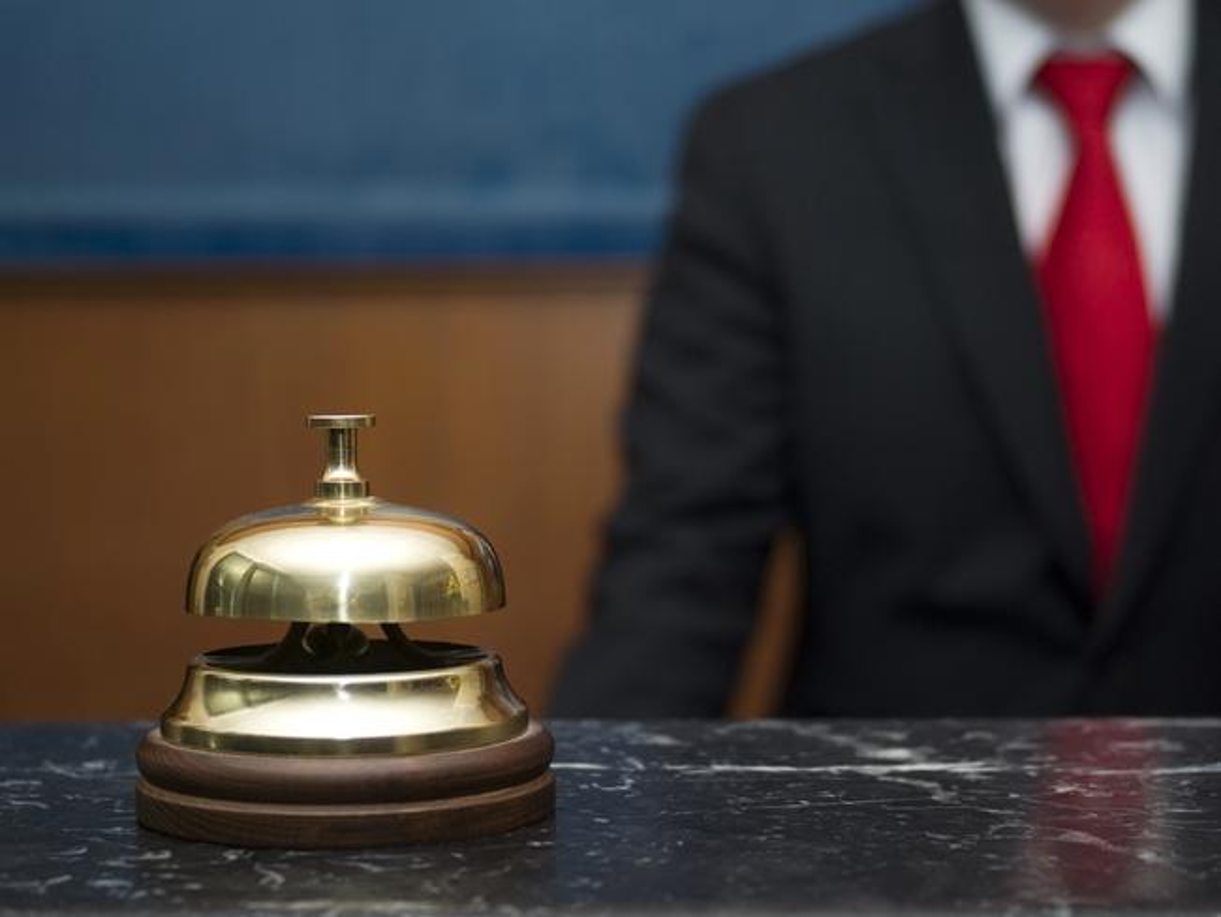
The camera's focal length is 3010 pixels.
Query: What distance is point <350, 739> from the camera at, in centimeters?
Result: I'd estimate 93.9 centimeters.
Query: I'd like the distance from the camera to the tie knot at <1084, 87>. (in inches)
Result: 67.9 inches or so.
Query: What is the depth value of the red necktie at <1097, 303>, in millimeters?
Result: The red necktie at <1097, 303> sits about 1695 millimeters away.
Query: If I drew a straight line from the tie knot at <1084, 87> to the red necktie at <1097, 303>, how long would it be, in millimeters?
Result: Straight line: 129 millimeters.
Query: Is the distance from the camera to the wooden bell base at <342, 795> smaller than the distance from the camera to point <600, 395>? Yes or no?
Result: Yes.
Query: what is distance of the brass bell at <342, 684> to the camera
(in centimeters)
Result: 94.7 centimeters or so.
